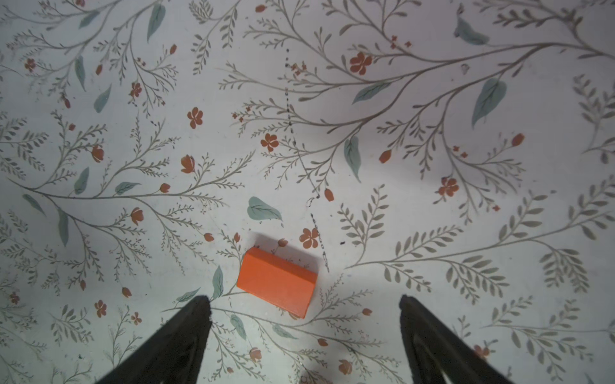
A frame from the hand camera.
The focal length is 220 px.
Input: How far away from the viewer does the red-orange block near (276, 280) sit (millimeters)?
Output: 167 millimetres
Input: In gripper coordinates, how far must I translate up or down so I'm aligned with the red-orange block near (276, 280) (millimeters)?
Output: 49 millimetres down
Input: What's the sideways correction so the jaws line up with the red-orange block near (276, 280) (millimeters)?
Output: 21 millimetres left
